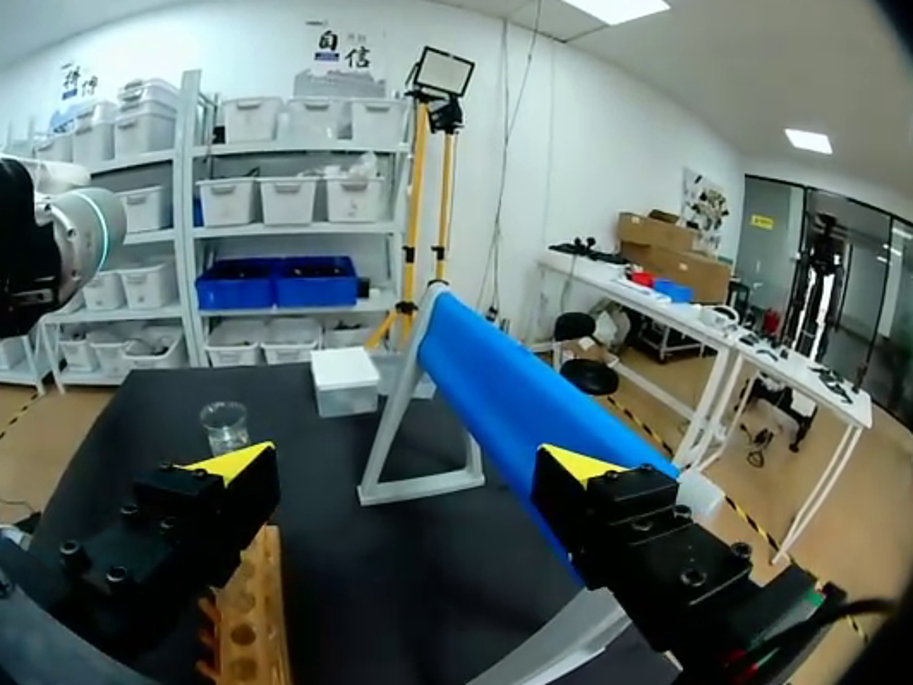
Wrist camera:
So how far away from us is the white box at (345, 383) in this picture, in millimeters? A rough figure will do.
568 millimetres
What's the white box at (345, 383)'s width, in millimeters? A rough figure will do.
106 millimetres
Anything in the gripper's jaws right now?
Nothing visible between the jaws
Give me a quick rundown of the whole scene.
A black work table holds a clear glass beaker, a white-lidded container, a wooden rack with holes and a blue roll or cover on a grey stand. Behind it are shelves of white and blue bins and a yellow tripod with a work light. To the right, white tables with assorted gear run along the wall toward a glass doorway.
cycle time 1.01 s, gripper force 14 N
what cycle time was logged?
1.01 s
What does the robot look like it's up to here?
It seems to be doing a tabletop manipulation task, though the exact goal isn't clear from this frame.
